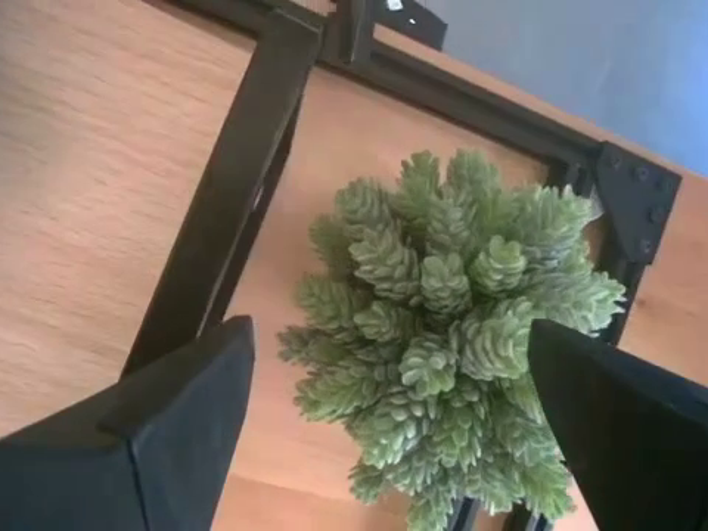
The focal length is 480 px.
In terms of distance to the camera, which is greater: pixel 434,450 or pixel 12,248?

pixel 12,248

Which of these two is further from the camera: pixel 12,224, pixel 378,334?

pixel 12,224

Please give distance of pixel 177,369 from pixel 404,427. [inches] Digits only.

4.0

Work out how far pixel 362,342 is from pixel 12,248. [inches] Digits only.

7.3

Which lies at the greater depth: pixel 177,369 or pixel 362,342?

pixel 362,342

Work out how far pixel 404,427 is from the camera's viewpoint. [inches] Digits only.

6.3

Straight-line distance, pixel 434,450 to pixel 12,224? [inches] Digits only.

8.8

